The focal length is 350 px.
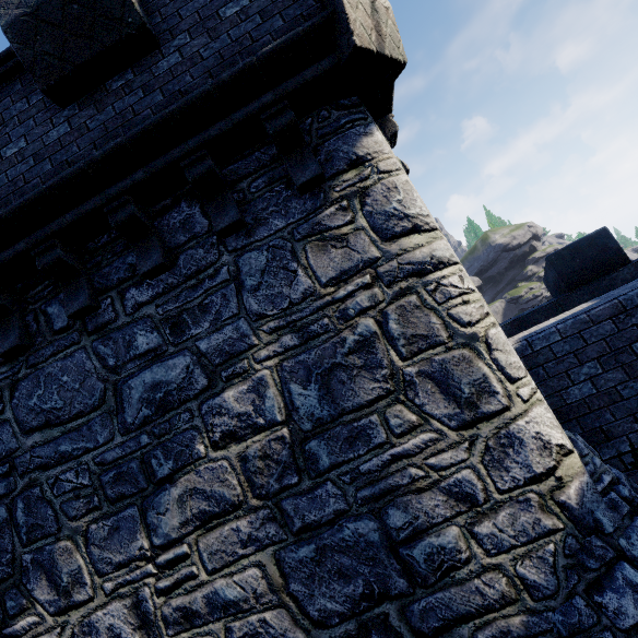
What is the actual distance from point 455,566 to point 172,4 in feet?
21.2

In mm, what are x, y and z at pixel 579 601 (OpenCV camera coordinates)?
(2172, 2354, 3007)

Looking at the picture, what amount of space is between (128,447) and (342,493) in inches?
93.8

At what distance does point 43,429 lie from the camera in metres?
4.02

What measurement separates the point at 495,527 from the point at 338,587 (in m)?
1.56

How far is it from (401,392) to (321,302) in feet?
3.98

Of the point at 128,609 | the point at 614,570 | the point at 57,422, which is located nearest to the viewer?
the point at 614,570

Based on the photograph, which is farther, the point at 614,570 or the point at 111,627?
the point at 111,627

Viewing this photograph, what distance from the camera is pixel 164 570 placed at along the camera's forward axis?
3622 millimetres

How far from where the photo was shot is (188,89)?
3667 mm

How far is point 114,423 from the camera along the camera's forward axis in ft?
12.8

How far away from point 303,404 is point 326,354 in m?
0.56

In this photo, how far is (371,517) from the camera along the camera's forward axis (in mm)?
3374

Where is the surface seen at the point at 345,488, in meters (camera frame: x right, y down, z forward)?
(0.26, 1.65, 3.44)

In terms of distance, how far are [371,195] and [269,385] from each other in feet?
7.53

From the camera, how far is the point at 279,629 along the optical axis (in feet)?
11.1

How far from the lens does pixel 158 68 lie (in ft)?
12.3

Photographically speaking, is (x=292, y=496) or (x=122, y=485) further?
(x=122, y=485)

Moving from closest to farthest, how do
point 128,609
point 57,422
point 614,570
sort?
point 614,570, point 128,609, point 57,422

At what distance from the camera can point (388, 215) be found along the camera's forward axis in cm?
368

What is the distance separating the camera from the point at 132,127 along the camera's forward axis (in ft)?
12.2

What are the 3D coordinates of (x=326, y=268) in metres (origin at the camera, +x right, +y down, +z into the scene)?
(0.07, -0.54, 3.72)

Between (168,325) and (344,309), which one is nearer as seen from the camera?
(344,309)
